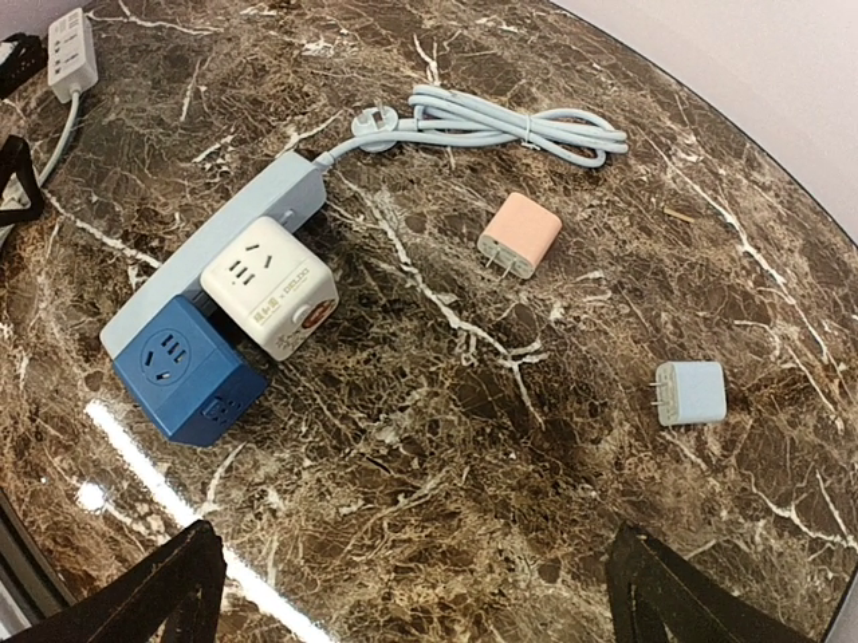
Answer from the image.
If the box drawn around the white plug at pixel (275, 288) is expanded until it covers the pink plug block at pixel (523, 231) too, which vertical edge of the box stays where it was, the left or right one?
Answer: left
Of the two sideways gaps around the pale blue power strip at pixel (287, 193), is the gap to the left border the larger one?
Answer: no
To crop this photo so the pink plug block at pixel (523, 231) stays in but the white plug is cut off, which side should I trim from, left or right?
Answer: left
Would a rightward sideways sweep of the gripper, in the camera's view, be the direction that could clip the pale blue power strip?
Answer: no
